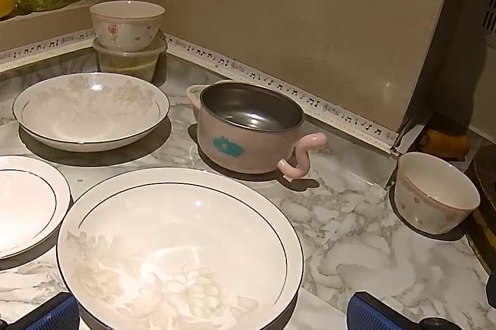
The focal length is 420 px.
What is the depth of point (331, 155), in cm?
53.8
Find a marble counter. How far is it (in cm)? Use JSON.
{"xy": [341, 226], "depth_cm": 44.2}
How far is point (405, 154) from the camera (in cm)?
47.6
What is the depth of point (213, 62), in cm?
60.9
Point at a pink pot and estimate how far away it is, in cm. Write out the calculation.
Location: (249, 129)
Opposite edges: (197, 121), (326, 140)
Apparent size = sqrt((326 - 197)^2 + (140 - 121)^2) = 130 px
Physical size: about 14.4 cm
Depth = focal length * physical size / apparent size = 420 * 14.4 / 130 = 46.5 cm
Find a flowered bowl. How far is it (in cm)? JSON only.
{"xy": [127, 25], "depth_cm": 53.7}
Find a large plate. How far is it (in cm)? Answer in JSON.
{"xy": [180, 254], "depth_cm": 36.6}
